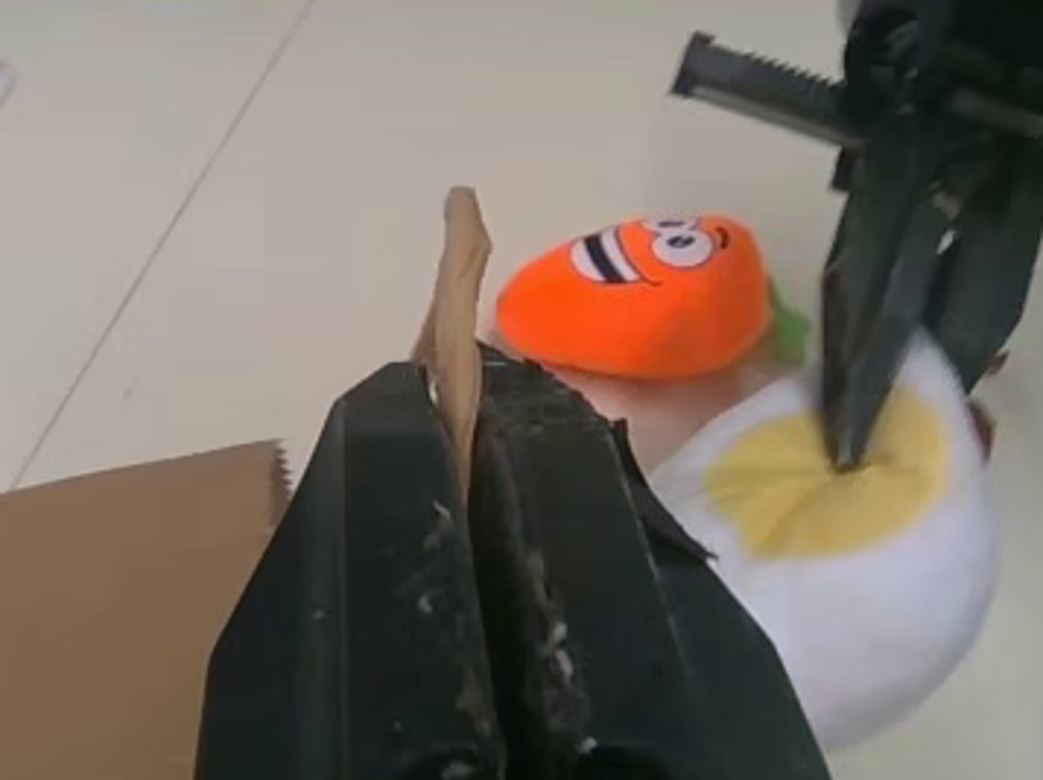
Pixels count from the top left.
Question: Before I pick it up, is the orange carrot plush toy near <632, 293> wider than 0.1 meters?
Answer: No

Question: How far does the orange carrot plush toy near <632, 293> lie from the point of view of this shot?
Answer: About 39.0 centimeters

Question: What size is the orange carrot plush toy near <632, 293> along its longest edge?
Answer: About 9.4 centimeters

